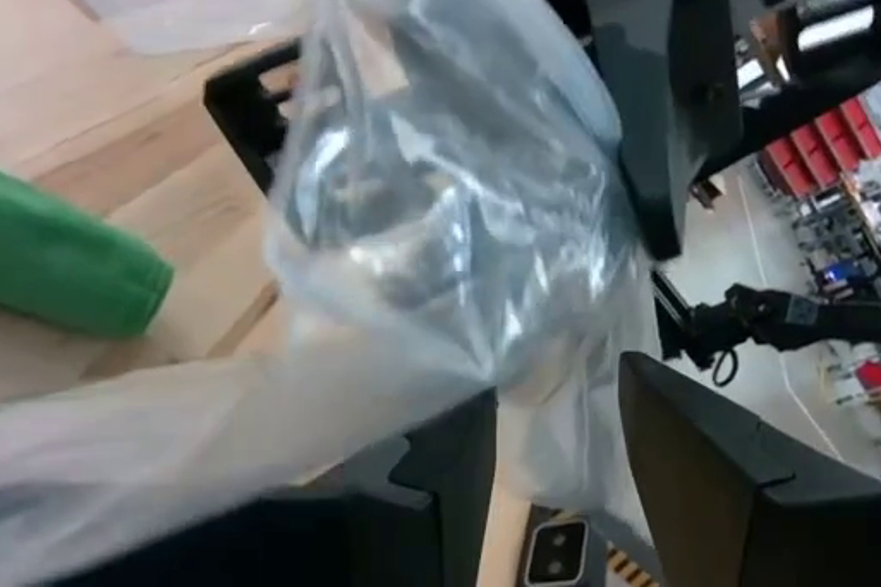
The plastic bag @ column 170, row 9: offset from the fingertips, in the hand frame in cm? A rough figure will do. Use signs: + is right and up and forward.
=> [-23, +10, +30]
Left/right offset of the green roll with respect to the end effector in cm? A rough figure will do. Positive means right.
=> -19
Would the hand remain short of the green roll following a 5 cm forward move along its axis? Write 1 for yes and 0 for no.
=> 1
